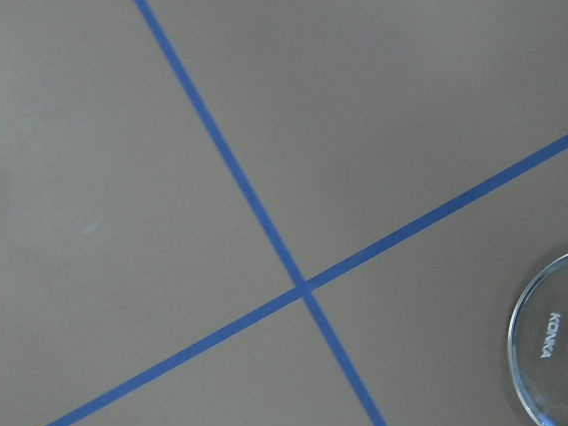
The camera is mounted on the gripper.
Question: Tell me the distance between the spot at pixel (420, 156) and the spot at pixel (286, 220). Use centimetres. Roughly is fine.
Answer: 13 cm

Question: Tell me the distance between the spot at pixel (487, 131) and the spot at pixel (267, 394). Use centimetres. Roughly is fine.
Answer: 29 cm

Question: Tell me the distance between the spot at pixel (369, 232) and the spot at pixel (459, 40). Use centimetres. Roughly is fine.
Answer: 18 cm

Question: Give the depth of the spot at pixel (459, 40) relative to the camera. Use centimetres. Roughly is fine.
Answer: 40 cm

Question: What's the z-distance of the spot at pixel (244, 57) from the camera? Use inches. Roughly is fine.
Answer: 17 in

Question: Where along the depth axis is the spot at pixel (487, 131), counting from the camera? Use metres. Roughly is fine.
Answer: 0.39 m

